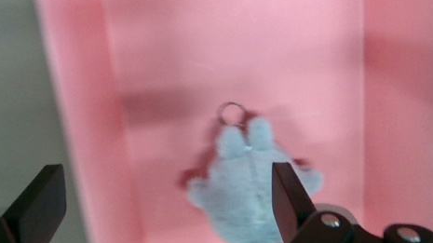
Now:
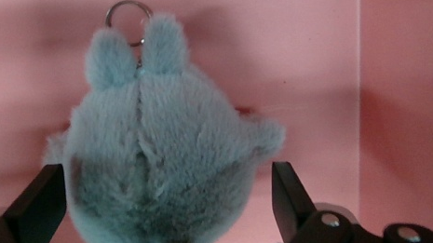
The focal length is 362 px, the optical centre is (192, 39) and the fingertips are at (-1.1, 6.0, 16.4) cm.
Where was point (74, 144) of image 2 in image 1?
[217, 189]
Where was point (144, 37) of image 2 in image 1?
[250, 128]
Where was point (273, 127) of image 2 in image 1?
[316, 174]
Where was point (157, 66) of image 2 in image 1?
[258, 146]
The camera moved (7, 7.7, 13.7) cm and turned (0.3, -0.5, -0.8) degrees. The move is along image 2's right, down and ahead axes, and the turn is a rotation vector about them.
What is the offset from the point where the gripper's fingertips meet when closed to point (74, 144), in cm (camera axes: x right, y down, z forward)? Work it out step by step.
In image 1: (217, 189)
Lens distortion: small
Without the rotation = (217, 189) rotated by (-0.3, 0.5, 0.8) degrees = (218, 192)
Shift in x = 218 - 74 = 144 px
Pixels from centre = 218 - 192 = 26 px
Depth = (focal length × move right - pixels from centre × move ahead) / shift = (362 × 7 - 26 × 13.7) / 144 = (2534 - 356.2) / 144 = 2177.8 / 144 = 15.1 cm
Right of the camera = (x - centre x) × depth / focal length = (74 - 192) × 15.1 / 362 = -4.9 cm
Down from the camera = (y - centre y) × depth / focal length = (144 - 39) × 15.1 / 362 = 4.4 cm
Offset = (right, down, depth) - fingertips = (-4.9, 4.4, 15.1) - (-1.1, 6.0, 16.4) = (-3.8, -1.6, -1.3) cm
Is that point where the fingertips would close? maybe
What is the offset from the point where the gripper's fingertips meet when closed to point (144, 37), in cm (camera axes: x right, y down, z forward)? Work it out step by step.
In image 1: (250, 128)
Lens distortion: small
Without the rotation = (250, 128) rotated by (-0.3, 0.5, 0.8) degrees = (252, 131)
Shift in x = 252 - 144 = 108 px
Pixels from centre = 252 - 192 = 60 px
Depth = (focal length × move right - pixels from centre × move ahead) / shift = (362 × 7 - 60 × 13.7) / 108 = (2534 - 822) / 108 = 1712 / 108 = 15.9 cm
Right of the camera = (x - centre x) × depth / focal length = (144 - 192) × 15.9 / 362 = -2.1 cm
Down from the camera = (y - centre y) × depth / focal length = (37 - 39) × 15.9 / 362 = -0.1 cm
Offset = (right, down, depth) - fingertips = (-2.1, -0.1, 15.9) - (-1.1, 6.0, 16.4) = (-1.0, -6.1, -0.5) cm
Is that point where the fingertips would close? no
